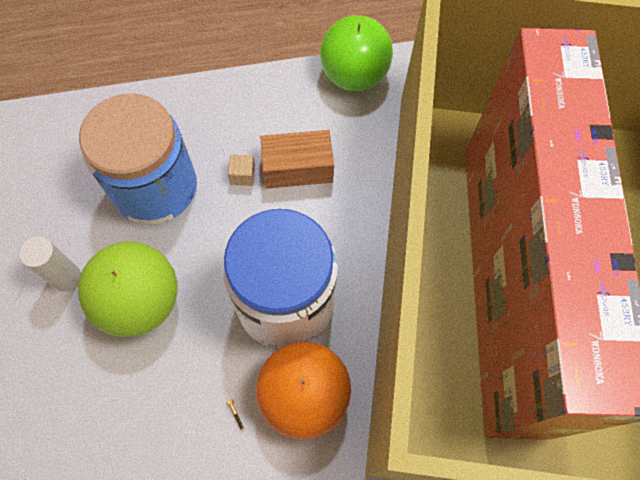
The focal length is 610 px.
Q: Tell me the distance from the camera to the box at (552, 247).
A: 392 millimetres
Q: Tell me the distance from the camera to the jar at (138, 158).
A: 505 millimetres
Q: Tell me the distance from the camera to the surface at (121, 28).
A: 1531 millimetres
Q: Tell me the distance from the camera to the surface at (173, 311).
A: 566 millimetres
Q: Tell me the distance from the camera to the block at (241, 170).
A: 595 millimetres
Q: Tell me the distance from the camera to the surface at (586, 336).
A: 370 millimetres
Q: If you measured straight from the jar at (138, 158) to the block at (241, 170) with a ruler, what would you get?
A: 116 millimetres
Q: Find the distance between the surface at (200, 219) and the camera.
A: 600 millimetres
